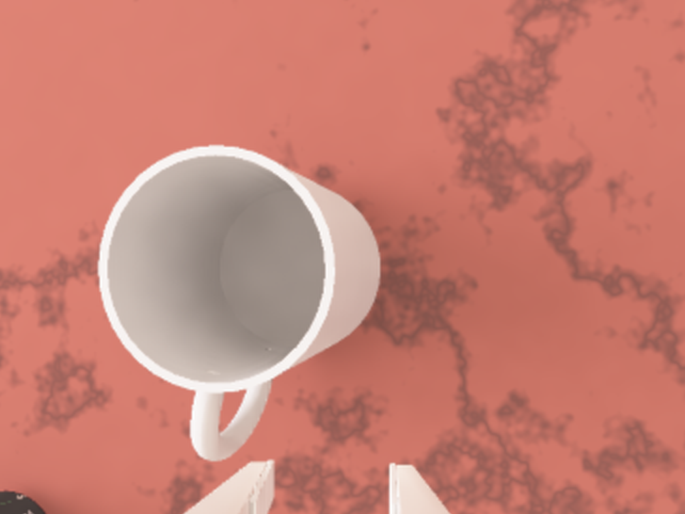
What's the z-distance of the mug near <232, 279> from the camera? Report lengths in meters. Digits only.

0.335

Q: distance between the surface at <10, 290> and the mug near <232, 279>? Report lengths in meters. Digits only.

0.122

How far does the camera sit from the surface at <465, 83>? Report lengths in meters. Digits only.

0.318

Now determine: the surface at <663, 251> or the surface at <10, 290>, which is farther from the camera?

surface at <10, 290>

At what distance from the camera does the surface at <228, 345> appear? Report lengths in meters. Digits only.

0.294

From this vantage point, how far off is the surface at <448, 196>? Report lengths in meters. Digits only.

0.319

what is distance of the surface at <454, 339> to the camera
Report lengths in meters. Digits only.

0.318

